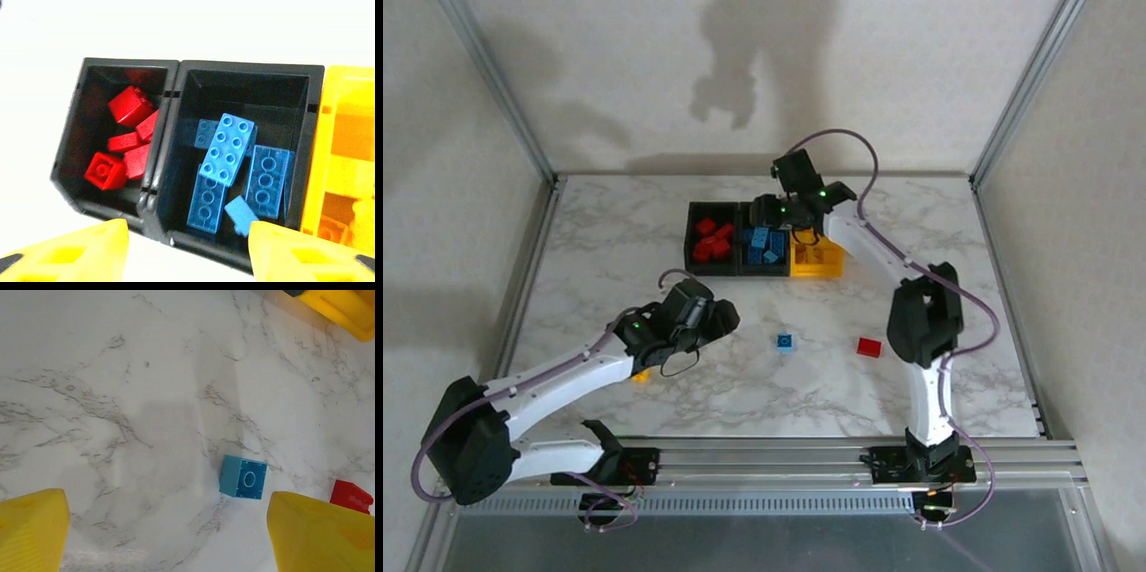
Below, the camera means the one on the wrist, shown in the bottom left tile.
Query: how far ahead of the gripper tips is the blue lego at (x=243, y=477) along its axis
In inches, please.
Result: 4.4 inches in the pointing direction.
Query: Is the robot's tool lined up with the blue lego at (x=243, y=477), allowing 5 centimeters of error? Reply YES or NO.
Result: NO
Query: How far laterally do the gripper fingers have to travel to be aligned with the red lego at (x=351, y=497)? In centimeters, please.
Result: Just about 20.4 centimeters to the right.
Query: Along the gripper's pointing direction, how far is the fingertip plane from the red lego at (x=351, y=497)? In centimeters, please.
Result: Roughly 17.0 centimeters.
